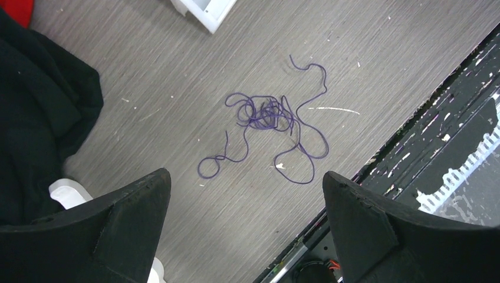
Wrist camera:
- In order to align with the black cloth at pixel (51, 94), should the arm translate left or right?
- Left.
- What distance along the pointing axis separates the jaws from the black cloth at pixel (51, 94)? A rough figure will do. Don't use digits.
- Fifteen centimetres.
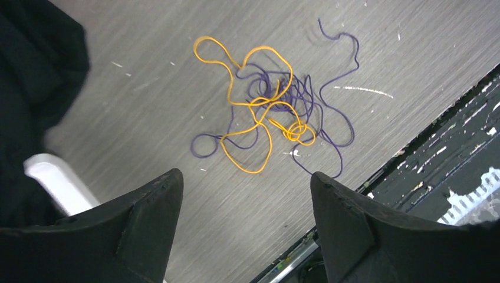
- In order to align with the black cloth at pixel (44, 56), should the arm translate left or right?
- Left.
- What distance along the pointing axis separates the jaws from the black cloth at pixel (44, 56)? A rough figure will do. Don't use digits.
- Fifteen centimetres.
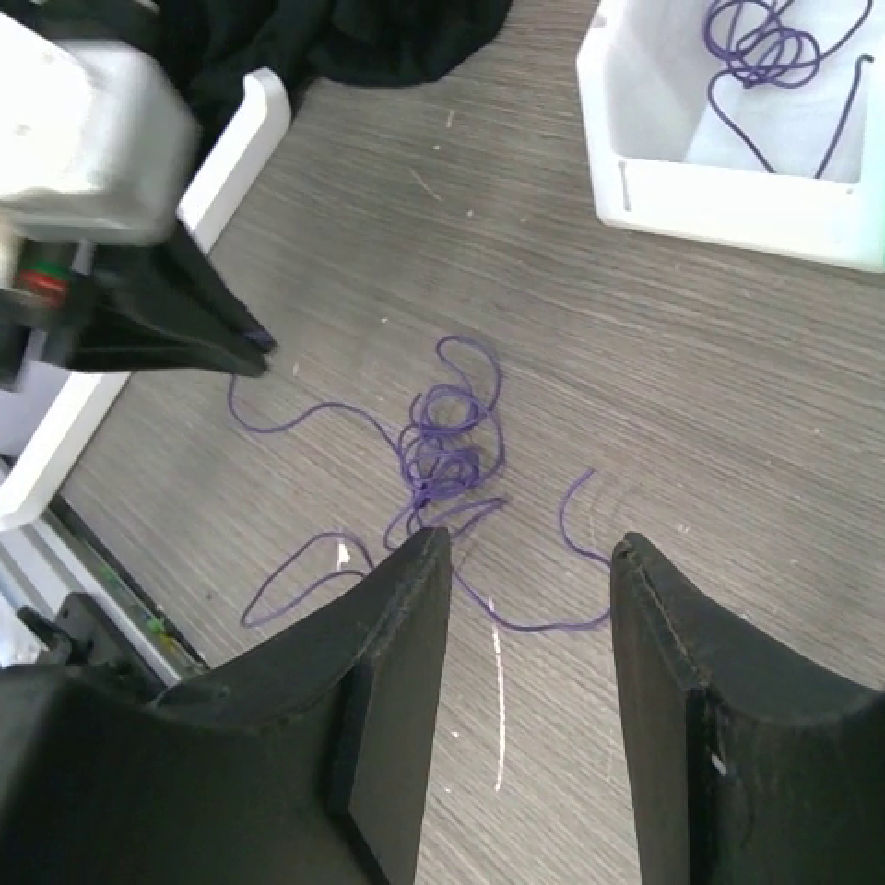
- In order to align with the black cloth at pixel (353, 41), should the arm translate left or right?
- Left.
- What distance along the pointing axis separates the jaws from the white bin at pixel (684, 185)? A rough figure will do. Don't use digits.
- Nineteen centimetres.
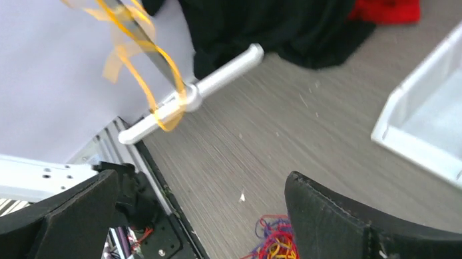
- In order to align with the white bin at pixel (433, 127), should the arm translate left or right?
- Right.
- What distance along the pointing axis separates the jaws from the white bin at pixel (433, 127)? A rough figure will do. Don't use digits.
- Eighteen centimetres.
